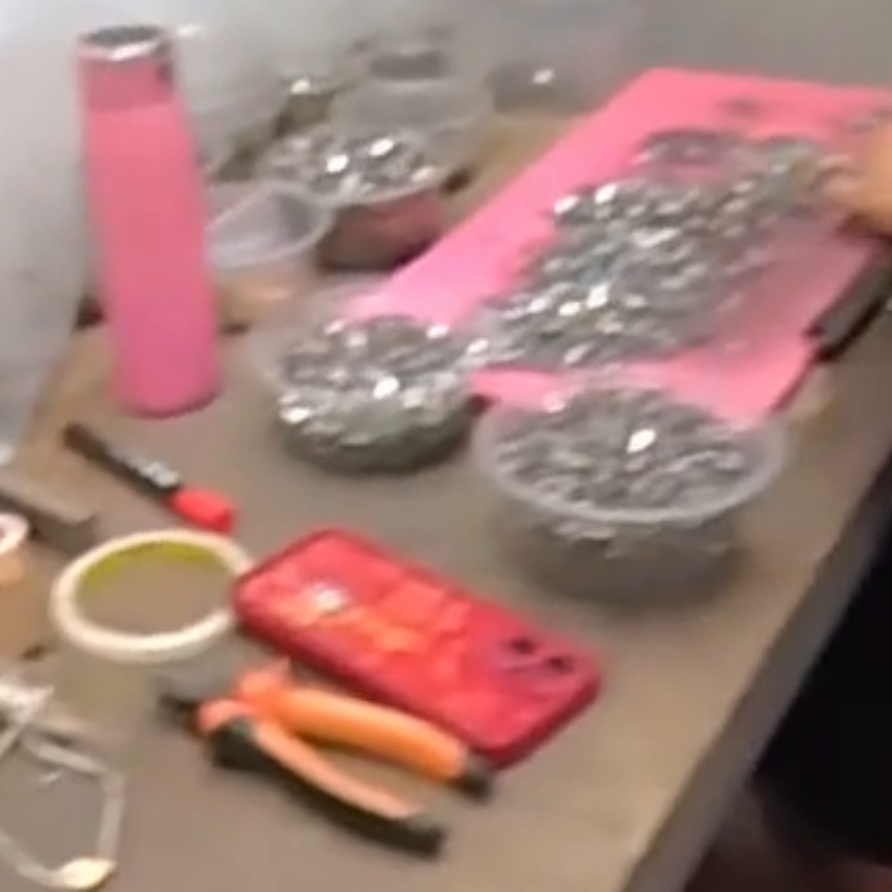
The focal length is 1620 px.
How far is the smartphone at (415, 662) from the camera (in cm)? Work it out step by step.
Edge pixels: (260, 564), (568, 721)
Physical size across the line of sight ≈ 15.6 cm
Size in pixels = sqrt((568 - 260)^2 + (721 - 564)^2) = 346 px
Depth = focal length * physical size / size in pixels = 1620 * 15.6 / 346 = 73.0 cm
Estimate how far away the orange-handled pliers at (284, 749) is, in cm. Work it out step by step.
Edge pixels: (163, 691), (447, 833)
Physical size across the line of sight ≈ 13.1 cm
Size in pixels = sqrt((447 - 163)^2 + (833 - 691)^2) = 318 px
Depth = focal length * physical size / size in pixels = 1620 * 13.1 / 318 = 66.7 cm
